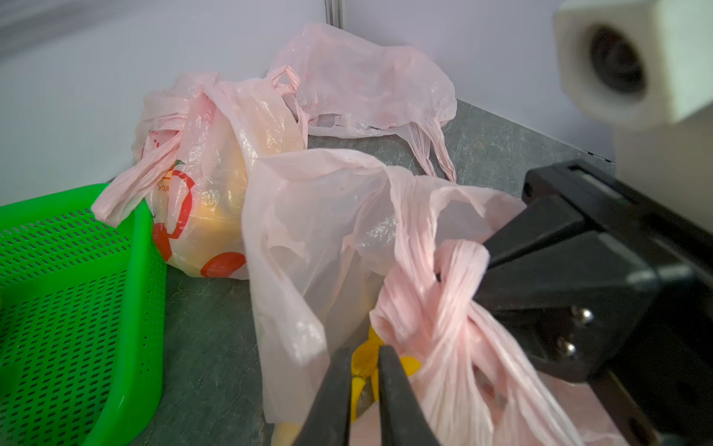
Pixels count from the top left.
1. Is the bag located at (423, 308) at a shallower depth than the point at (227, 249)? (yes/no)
Yes.
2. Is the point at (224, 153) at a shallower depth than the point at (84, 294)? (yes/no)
Yes.
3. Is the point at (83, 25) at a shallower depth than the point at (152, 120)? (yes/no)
No.
